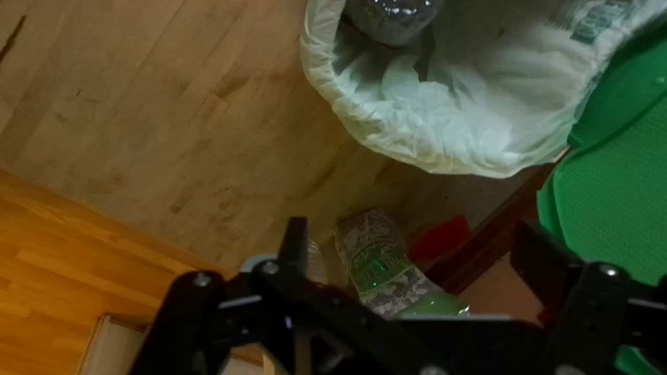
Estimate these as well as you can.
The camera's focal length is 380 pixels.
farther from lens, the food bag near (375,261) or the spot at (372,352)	food bag near (375,261)
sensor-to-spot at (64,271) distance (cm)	151
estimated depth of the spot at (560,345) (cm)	8
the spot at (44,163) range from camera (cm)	42
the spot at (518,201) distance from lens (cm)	44
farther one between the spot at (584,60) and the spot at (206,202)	spot at (206,202)
